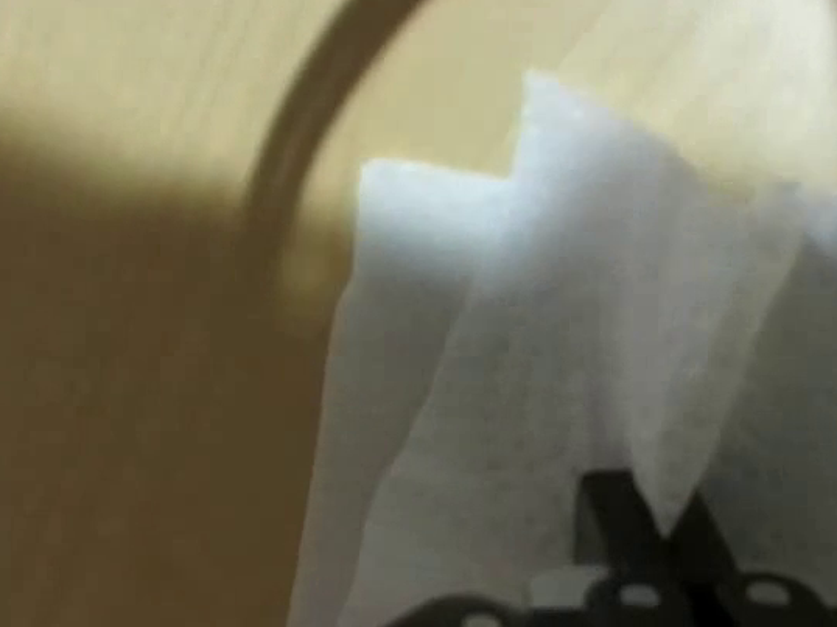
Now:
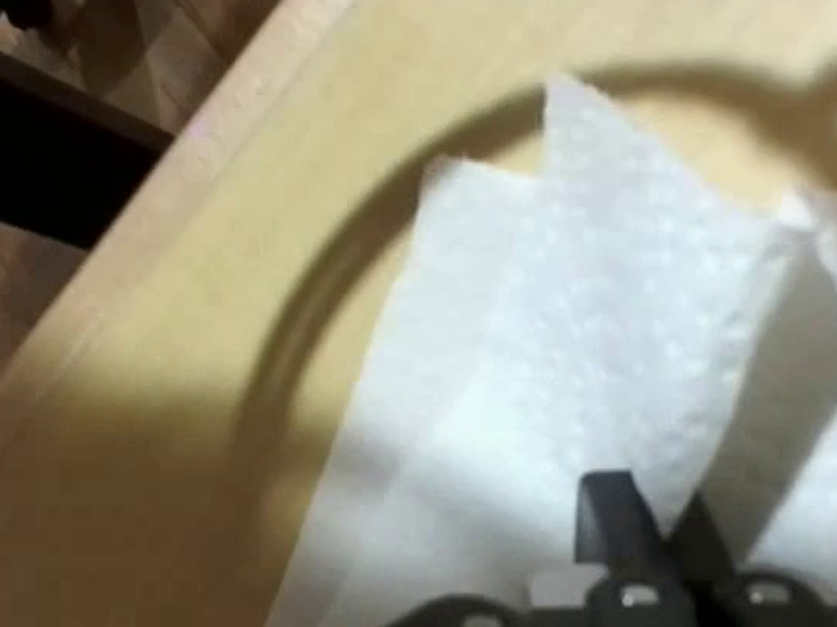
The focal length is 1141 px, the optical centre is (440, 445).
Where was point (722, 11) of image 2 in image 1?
out of view
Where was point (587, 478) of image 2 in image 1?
moved
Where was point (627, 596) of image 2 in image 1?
on the gripper
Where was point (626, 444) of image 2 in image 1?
moved
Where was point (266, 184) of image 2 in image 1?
out of view
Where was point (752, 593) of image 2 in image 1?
on the gripper
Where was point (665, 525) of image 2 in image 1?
moved
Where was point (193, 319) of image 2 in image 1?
out of view
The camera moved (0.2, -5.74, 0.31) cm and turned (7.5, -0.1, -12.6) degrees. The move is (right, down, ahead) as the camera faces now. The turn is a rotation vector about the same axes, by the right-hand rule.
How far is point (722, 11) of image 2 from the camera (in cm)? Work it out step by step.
Same point in image 1: out of view, so can't triangulate
Depth by eye ≈ 19.1 cm
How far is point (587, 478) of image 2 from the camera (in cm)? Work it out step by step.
Same point in image 1: it moved, so can't triangulate
Depth by eye ≈ 16.7 cm
